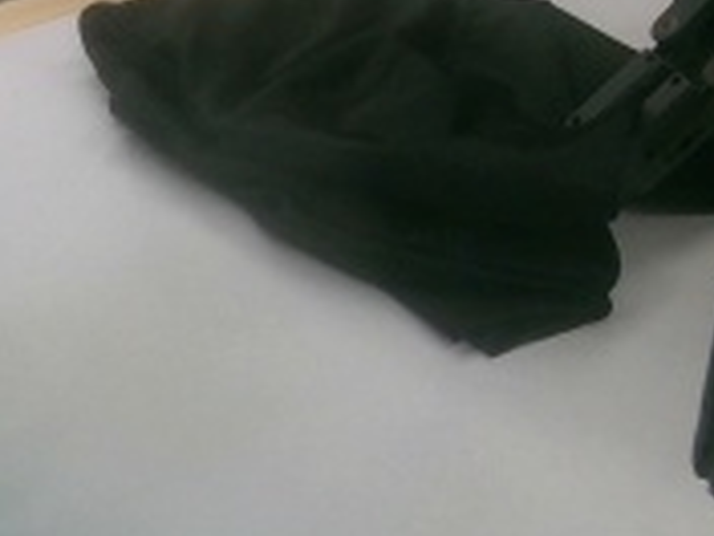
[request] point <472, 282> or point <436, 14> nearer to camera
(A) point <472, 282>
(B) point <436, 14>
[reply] A
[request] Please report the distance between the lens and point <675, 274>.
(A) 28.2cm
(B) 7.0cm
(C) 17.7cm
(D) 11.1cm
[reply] A
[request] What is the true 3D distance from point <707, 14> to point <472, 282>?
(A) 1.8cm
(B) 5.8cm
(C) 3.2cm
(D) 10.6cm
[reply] D
